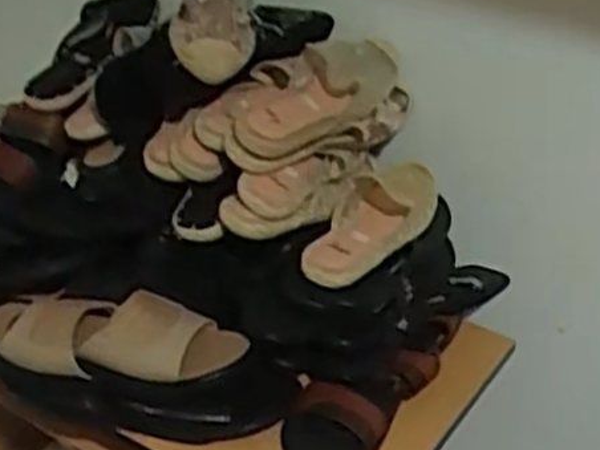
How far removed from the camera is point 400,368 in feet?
3.387

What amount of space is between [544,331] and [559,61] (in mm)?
399

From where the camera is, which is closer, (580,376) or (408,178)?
(408,178)

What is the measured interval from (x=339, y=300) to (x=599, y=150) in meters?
0.329

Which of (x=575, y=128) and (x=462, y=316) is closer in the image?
(x=575, y=128)

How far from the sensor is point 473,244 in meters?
1.200

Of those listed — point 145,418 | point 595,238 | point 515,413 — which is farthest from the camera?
point 515,413

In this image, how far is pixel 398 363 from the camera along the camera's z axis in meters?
1.033

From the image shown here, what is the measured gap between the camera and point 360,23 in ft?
3.562

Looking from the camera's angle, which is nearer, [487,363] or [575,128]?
[575,128]

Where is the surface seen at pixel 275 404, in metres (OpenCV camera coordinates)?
(-0.025, 0.186, 0.998)

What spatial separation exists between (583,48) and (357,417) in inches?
16.95

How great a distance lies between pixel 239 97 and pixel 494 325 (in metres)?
0.458

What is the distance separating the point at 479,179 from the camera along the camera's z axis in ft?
3.748

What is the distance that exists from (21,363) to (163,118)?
297mm

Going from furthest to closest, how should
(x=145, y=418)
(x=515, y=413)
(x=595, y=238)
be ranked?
(x=515, y=413) > (x=595, y=238) > (x=145, y=418)

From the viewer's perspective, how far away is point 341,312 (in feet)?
3.111

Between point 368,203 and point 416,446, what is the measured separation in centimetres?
26.6

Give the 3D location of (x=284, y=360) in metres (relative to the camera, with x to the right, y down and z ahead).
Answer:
(-0.016, 0.144, 1.023)

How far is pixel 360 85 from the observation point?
100.0 cm

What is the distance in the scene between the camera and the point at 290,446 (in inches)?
39.25

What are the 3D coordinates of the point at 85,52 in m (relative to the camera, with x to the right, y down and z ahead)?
(-0.248, -0.200, 1.130)

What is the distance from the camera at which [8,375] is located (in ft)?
3.319
